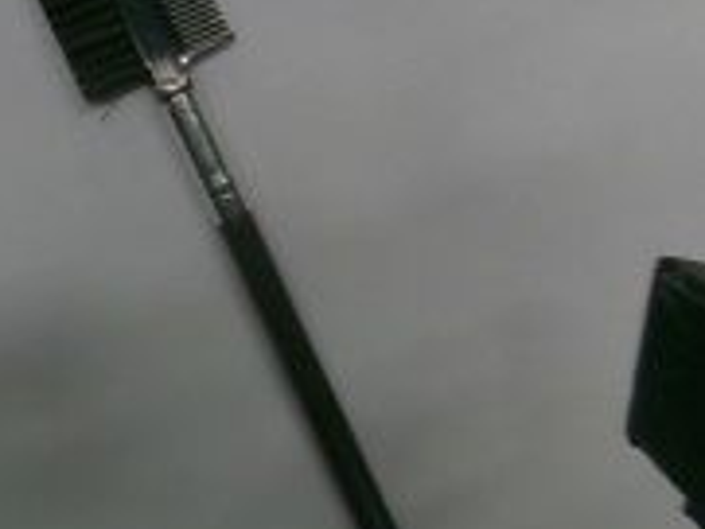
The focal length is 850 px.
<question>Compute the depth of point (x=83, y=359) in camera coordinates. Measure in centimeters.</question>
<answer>Maybe 12.7 cm.</answer>
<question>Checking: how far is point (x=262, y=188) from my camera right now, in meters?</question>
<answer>Estimated at 0.135 m.</answer>
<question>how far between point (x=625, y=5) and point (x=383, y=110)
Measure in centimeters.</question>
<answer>About 4.6 cm.</answer>
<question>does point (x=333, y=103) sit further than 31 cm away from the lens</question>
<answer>no</answer>
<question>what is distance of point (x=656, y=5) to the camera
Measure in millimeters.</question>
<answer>About 154 mm from the camera.</answer>
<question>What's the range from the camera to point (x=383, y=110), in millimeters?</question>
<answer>Point (x=383, y=110) sits about 140 mm away.</answer>
